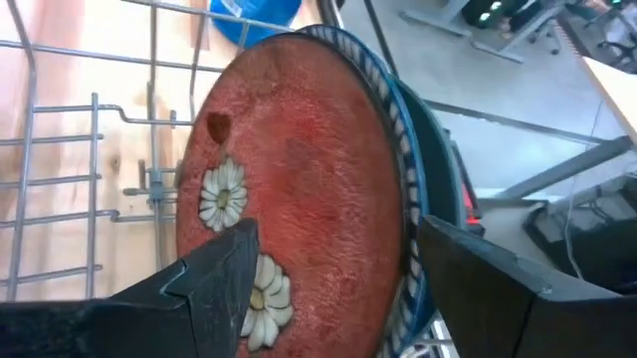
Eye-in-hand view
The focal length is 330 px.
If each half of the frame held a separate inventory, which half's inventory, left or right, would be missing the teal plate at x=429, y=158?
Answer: Left
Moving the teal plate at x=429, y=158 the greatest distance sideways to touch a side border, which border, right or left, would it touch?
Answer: Left
